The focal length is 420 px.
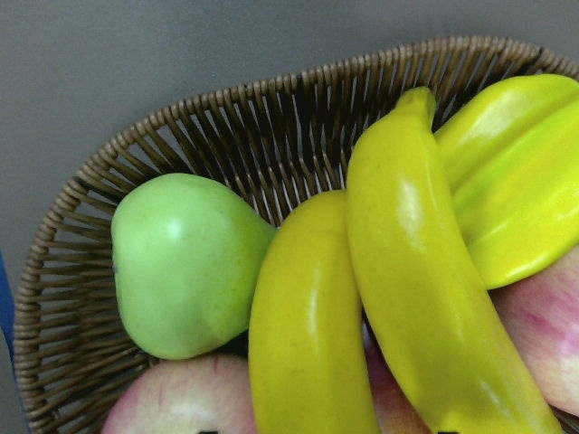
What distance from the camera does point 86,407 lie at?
0.197 m

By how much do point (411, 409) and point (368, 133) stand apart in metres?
0.098

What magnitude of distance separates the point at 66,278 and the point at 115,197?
0.044 meters

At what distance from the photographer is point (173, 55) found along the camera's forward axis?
215 mm

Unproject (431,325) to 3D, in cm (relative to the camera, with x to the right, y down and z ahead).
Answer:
(4.1, 3.1, 12.0)

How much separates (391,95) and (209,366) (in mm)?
142

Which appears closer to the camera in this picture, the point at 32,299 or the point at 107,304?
the point at 32,299

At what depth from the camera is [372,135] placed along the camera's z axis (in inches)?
5.83

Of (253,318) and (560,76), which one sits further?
(560,76)

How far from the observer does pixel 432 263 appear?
0.400 ft

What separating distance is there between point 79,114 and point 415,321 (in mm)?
191

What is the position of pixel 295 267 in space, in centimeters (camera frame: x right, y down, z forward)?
(0.2, 1.7, 13.6)

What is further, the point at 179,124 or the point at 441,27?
the point at 441,27

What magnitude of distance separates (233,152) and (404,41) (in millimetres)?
109

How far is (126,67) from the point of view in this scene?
0.214 m

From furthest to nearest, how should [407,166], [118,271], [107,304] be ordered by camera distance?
[107,304] → [118,271] → [407,166]

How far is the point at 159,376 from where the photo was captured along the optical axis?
165 mm

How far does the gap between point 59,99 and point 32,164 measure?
36 millimetres

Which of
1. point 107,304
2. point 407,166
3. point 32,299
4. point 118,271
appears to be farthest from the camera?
point 107,304

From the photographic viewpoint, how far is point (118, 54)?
0.213m

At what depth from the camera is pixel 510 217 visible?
143 mm

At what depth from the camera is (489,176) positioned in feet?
0.482

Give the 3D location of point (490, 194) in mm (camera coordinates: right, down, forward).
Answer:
(71, -7, 146)
